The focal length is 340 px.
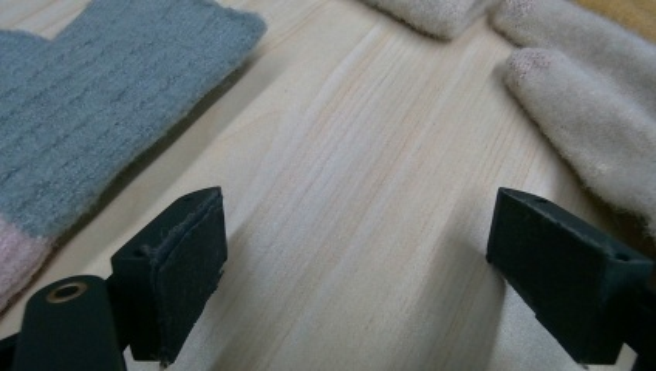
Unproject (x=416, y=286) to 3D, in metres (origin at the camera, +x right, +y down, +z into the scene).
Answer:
(0.027, 0.030, 0.098)

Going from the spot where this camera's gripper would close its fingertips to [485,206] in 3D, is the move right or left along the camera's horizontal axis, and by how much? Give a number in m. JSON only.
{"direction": "right", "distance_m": 0.042}

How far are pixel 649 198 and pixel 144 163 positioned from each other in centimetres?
16.2

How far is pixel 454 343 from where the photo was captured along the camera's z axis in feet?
0.299

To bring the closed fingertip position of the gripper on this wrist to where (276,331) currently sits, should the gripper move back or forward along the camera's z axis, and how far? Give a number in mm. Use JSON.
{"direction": "back", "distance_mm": 20}

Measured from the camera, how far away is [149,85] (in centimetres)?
11.7

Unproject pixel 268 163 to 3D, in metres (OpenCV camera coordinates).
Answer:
(-0.020, -0.008, 0.118)

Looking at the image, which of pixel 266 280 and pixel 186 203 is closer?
pixel 186 203

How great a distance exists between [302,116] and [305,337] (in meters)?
0.077

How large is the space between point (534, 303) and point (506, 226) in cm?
1.8

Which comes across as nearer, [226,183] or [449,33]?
[226,183]

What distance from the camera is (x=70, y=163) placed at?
10.0 centimetres

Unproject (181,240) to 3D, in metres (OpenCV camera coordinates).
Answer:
(-0.029, 0.011, 0.067)

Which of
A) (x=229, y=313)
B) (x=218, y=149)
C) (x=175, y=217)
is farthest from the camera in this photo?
(x=218, y=149)

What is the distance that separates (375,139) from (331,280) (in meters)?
0.053

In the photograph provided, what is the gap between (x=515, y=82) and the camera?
13.2 cm

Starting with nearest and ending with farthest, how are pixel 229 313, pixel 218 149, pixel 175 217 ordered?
pixel 175 217, pixel 229 313, pixel 218 149

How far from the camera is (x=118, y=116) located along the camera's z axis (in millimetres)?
110

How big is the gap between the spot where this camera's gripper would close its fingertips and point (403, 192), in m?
0.016

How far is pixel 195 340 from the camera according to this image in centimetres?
9.1

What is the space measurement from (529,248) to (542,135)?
6.8cm

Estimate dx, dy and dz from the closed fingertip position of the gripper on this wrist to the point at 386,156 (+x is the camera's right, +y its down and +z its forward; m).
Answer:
(0.011, -0.017, 0.007)

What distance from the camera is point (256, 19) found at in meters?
0.131

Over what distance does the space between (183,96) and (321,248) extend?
70 mm

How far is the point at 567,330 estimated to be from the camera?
6.7cm

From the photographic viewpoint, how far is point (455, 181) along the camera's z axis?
115 mm

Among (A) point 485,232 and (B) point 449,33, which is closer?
(A) point 485,232
